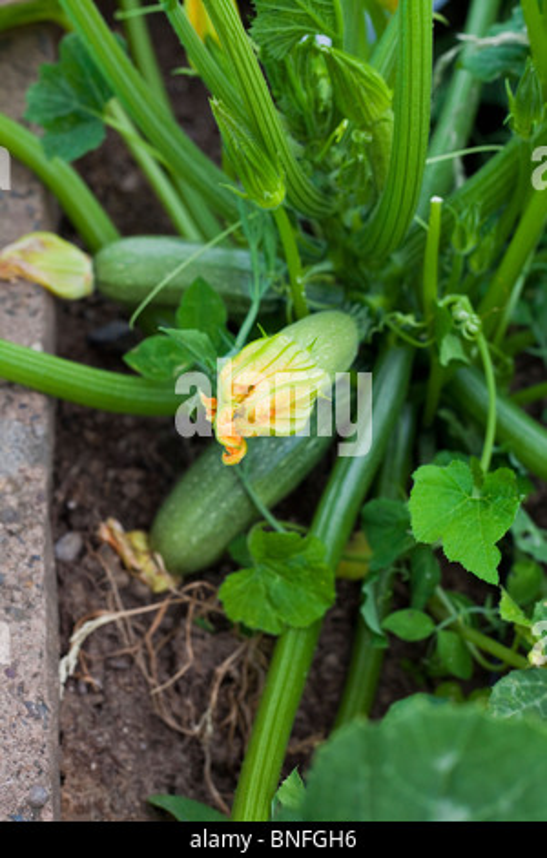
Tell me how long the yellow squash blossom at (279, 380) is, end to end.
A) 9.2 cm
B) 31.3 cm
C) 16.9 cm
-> A
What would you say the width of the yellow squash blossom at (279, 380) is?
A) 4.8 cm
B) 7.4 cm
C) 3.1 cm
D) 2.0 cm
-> A
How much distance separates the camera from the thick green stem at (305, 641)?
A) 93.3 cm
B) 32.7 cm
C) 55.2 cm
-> A
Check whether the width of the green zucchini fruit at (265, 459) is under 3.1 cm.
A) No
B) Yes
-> A
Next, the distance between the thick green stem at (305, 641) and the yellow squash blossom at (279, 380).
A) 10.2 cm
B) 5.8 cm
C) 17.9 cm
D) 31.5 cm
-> C
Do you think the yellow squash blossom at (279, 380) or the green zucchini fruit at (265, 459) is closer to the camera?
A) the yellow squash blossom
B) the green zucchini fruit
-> A
